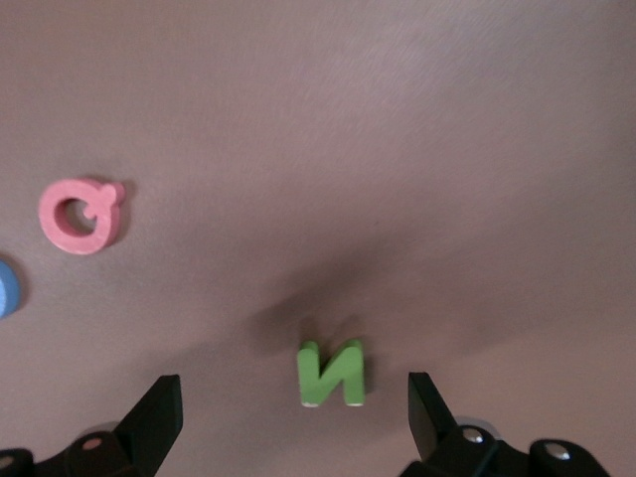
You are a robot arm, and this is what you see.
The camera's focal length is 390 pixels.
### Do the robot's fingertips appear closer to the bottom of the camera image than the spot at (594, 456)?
No.

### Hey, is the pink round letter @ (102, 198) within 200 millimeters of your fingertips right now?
yes

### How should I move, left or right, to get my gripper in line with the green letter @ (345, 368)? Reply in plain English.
The green letter @ (345, 368)? right.

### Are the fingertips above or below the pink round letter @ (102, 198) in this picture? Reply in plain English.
The fingertips appear below the pink round letter @ (102, 198) in the picture.

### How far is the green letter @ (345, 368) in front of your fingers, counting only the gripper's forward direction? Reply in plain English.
Roughly 10 millimeters ahead of the tips.

